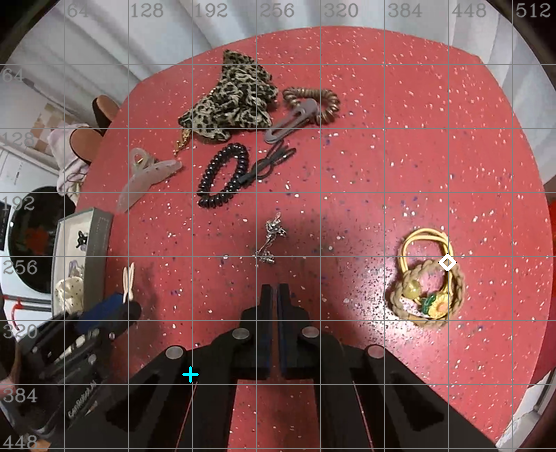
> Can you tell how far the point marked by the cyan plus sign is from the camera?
Estimated at 6.4 centimetres.
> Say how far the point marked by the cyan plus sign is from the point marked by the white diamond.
About 15.7 centimetres apart.
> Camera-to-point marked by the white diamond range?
The camera is 10.7 centimetres from the point marked by the white diamond.
